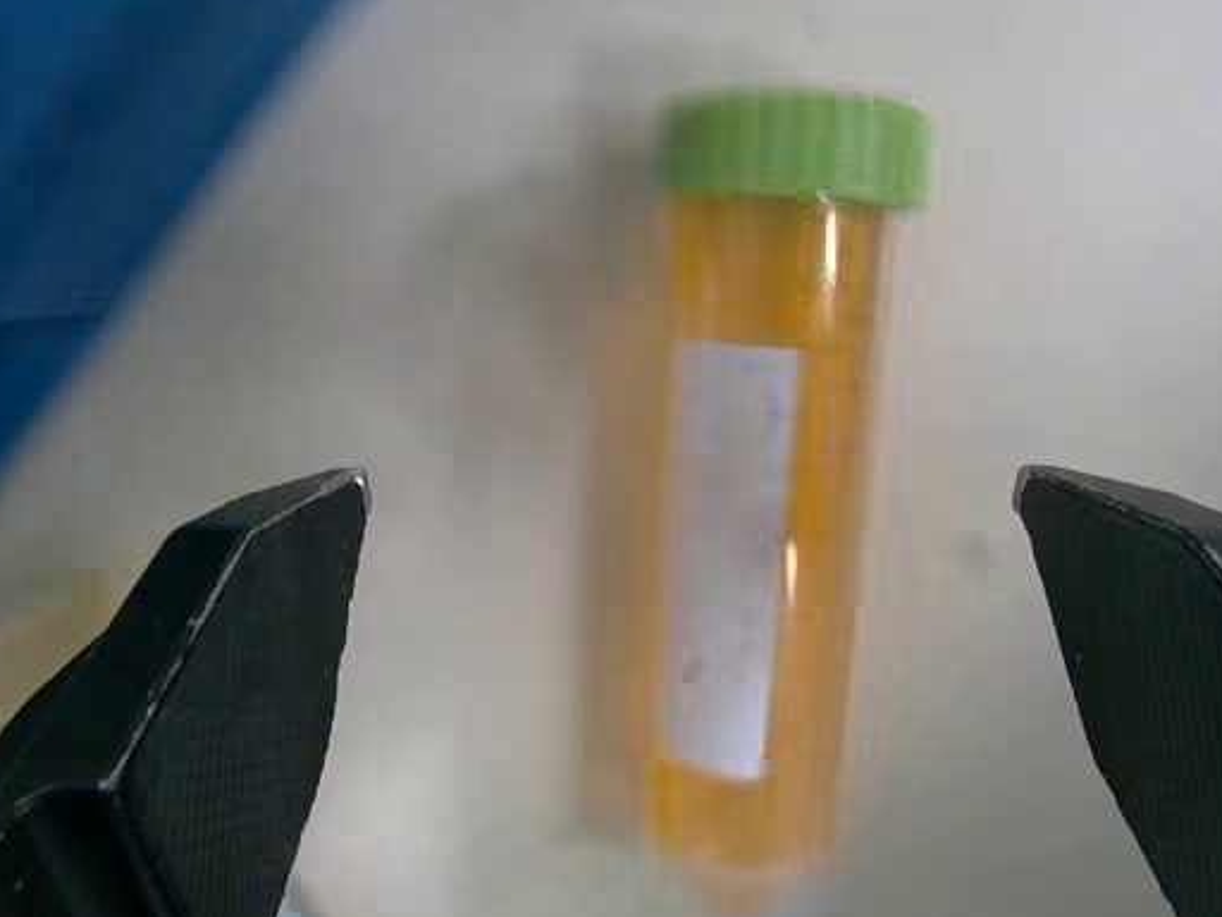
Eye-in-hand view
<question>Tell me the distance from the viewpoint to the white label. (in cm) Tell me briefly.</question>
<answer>Depth: 11.8 cm.</answer>
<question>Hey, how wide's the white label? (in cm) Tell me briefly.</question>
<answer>Best guess: 1.5 cm.</answer>
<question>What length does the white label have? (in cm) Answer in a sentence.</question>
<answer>My estimate is 5.8 cm.</answer>
